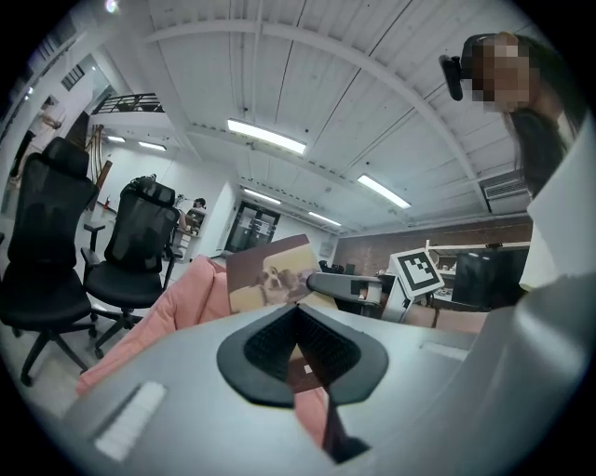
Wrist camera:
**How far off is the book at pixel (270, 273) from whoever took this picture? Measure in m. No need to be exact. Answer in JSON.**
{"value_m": 0.2}

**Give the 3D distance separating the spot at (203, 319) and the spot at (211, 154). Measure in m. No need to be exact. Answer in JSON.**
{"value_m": 4.4}

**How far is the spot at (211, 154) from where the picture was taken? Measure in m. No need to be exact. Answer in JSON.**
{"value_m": 3.3}

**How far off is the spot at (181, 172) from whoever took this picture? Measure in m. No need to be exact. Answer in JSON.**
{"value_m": 3.1}

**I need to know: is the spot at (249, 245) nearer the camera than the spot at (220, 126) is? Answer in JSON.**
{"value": false}

